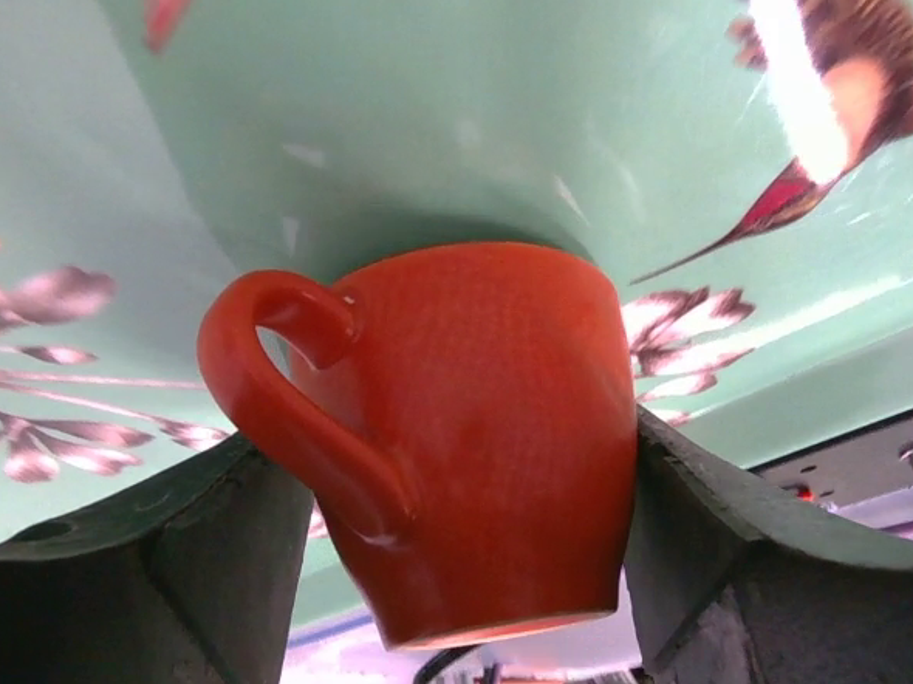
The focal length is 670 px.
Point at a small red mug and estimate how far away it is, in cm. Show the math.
Location: (478, 424)
Edge pixels: (400, 255), (455, 645)
Span in pixels = √((455 − 400)² + (645 − 255)²) = 394 px
True span ≈ 5.8 cm
Distance from the camera = focal length × true span ÷ span in pixels = 670 × 5.8 ÷ 394 = 9.9 cm
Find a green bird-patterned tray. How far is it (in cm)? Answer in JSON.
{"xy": [401, 84], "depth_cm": 9.0}
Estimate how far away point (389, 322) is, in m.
0.099
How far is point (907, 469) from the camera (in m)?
0.269
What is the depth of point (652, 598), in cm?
10.9
